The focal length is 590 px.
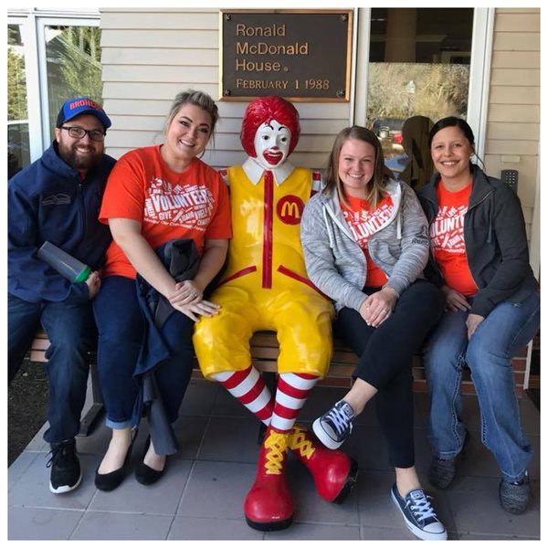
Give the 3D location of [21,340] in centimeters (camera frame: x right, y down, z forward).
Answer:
(-113, 30, 263)

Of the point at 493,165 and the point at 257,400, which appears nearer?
the point at 257,400

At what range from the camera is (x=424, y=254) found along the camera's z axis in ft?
8.86

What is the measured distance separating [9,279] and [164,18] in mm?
1735

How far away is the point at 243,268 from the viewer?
292 centimetres

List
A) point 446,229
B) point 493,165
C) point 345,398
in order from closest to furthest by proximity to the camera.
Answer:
point 345,398, point 446,229, point 493,165

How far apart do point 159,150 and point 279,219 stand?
2.20 ft

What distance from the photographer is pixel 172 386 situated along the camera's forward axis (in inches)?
101

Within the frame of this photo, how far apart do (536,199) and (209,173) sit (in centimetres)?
188

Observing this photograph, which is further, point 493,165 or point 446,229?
point 493,165

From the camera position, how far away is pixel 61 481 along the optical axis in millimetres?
2557

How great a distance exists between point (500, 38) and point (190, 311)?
2.29m

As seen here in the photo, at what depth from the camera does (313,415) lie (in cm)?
334

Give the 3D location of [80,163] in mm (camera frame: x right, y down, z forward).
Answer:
(-891, -508, 2717)

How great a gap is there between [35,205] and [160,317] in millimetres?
743

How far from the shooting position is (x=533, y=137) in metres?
3.32

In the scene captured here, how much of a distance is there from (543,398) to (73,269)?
2.08 metres

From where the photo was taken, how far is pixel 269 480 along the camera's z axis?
2457 mm

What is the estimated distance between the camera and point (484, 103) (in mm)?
3318

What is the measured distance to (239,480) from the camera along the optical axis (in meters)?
2.69

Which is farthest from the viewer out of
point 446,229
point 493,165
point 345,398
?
point 493,165

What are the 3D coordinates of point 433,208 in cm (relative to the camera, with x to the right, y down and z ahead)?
(77, -31, 283)

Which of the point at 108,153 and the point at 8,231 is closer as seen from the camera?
the point at 8,231
